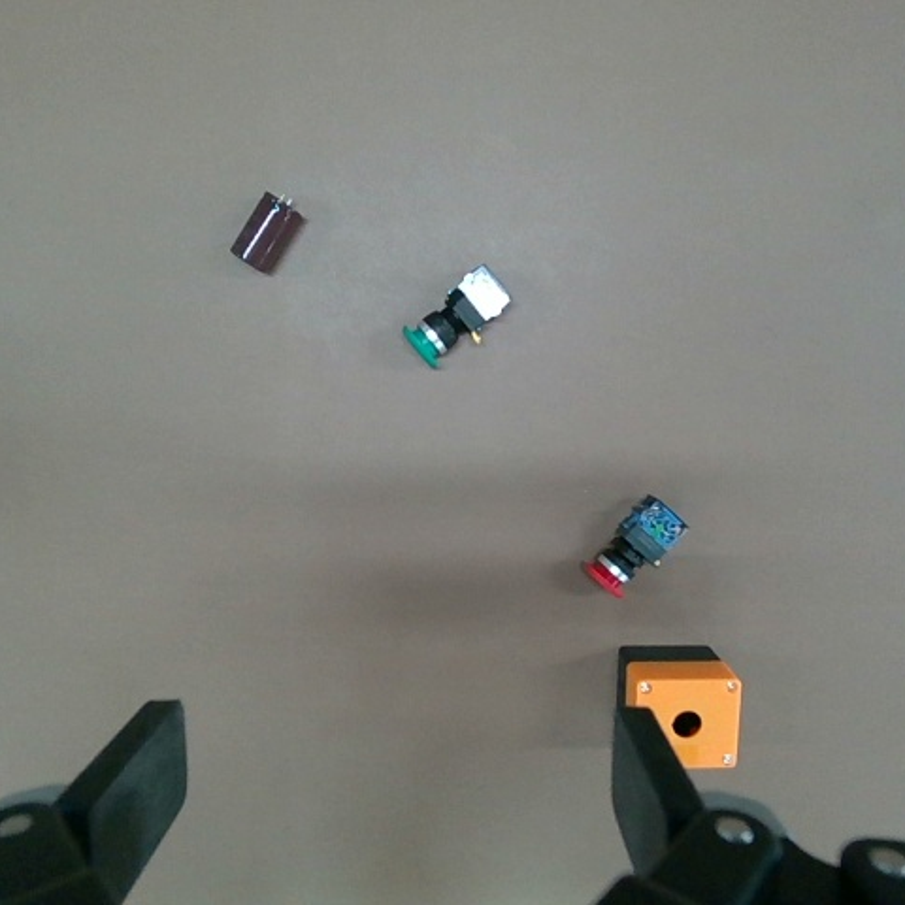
Would you say the brown cylinder at column 270, row 230 is left or right of the gripper?
Answer: Left
Left or right: which way must the jaws travel to line up with the orange box at column 685, row 707?
Answer: Right
What's the planar correction from the current tool axis to the green-capped switch at column 459, row 317? Round it.
Answer: 2 cm to the right, 12 cm up
Is the red-capped switch at column 636, row 547 still farther away than 20 cm along the line the tool tip is pointing? Write 1 for yes and 0 for no.
Answer: 1
Up or down in the image to point at the brown cylinder at column 270, row 230?
Answer: Up
